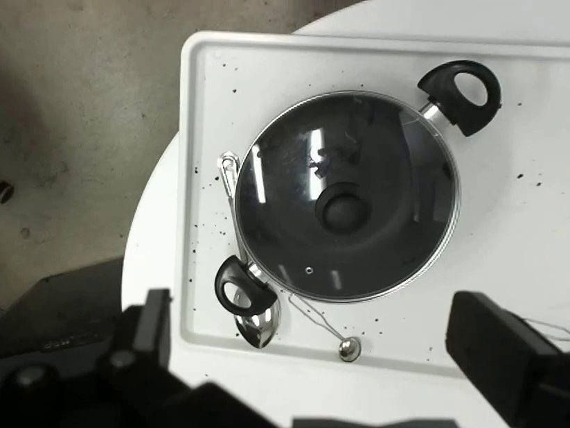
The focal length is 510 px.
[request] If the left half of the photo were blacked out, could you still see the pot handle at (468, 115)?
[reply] Yes.
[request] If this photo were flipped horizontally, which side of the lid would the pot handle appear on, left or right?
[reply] Left.
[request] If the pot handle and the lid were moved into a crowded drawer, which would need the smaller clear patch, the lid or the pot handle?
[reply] The pot handle.
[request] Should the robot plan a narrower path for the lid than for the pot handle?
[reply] No.
